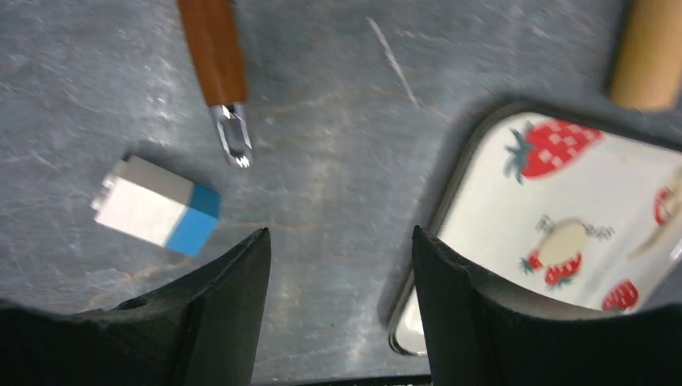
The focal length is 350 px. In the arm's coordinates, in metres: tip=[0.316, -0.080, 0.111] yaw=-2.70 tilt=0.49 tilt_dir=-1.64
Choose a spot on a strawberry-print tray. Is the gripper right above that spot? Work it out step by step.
Strawberry-print tray: pixel (560, 215)
Where the gripper would land: (304, 156)
Error right in the picture ≈ 0.245 m
Error up in the picture ≈ -0.084 m
Picture right, in the arm's axes = (cos(yaw), sin(yaw)) = (cos(-2.70), sin(-2.70)) = (-0.904, -0.427)
Picture up, in the arm's axes = (-sin(yaw), cos(yaw)) = (0.427, -0.904)
Move = error right · picture right + error up · picture up = 0.245 · (-0.904, -0.427) + (-0.084) · (0.427, -0.904) = (-0.257, -0.029) m
Goal = tip + move = (0.316, -0.080) + (-0.257, -0.029) = (0.059, -0.109) m
Distance to move = √((-0.257)² + (-0.029)²) = 0.259 m
Lined up (within 0.02 m)? 0.259 ≥ 0.02, so no
